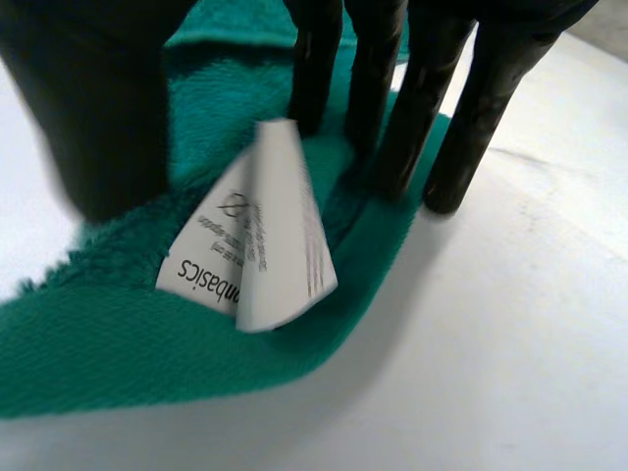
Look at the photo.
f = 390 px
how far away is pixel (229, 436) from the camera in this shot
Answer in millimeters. 96 mm.
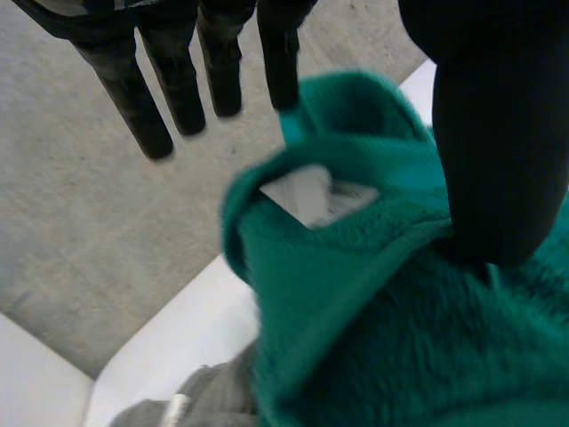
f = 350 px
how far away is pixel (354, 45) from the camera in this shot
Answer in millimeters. 577 mm.
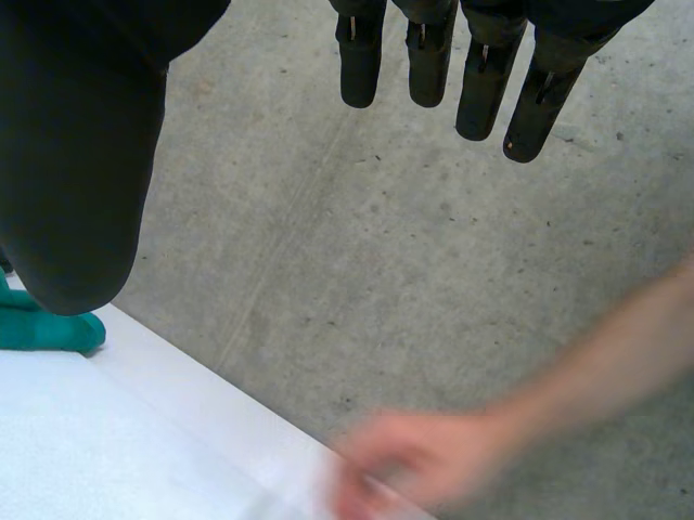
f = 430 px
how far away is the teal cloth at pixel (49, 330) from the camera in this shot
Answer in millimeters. 507 mm.
